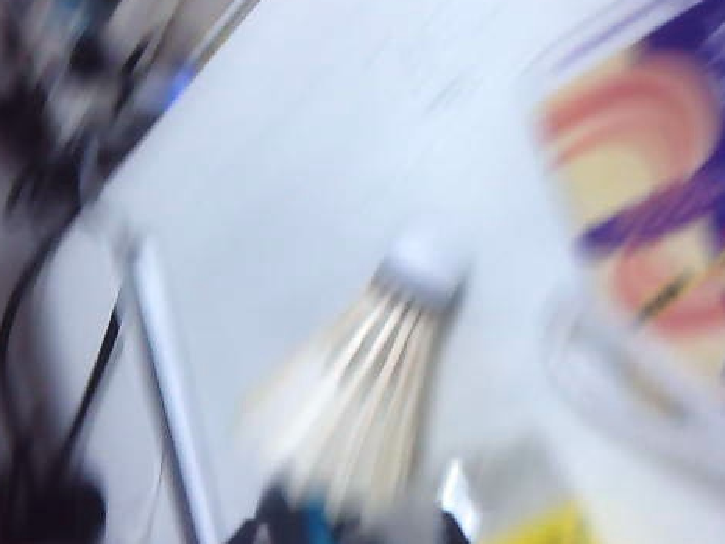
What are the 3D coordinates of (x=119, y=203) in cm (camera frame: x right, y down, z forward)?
(-13.1, -3.7, 39.5)

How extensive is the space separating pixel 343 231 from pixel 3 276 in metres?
0.32

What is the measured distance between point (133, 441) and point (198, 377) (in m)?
0.07

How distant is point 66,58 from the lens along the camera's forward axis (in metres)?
0.45

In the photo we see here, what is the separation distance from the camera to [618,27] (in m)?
0.19

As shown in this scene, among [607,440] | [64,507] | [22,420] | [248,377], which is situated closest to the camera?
[607,440]

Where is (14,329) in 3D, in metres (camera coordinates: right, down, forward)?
(-0.220, 0.036, 0.473)

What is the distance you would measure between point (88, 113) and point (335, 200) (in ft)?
0.80

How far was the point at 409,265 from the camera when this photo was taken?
0.22 m

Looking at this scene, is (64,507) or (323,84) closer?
(323,84)

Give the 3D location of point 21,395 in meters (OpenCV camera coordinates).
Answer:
(-0.209, 0.076, 0.461)

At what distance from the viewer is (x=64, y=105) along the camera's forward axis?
46.1cm

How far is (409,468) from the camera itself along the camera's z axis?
0.25m

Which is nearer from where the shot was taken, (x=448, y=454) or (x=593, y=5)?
(x=593, y=5)

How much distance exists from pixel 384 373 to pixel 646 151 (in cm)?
10.0

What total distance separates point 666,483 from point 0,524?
376 millimetres

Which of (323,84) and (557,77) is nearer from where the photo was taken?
(557,77)

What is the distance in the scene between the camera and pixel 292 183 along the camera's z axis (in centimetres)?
29.7

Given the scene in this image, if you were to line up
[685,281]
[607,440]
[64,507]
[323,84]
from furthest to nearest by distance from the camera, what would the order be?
[64,507]
[323,84]
[607,440]
[685,281]

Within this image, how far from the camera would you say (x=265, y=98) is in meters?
0.31

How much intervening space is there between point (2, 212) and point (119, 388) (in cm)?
19.7

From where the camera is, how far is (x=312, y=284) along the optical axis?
28.8 cm

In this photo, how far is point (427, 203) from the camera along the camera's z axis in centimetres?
24.6
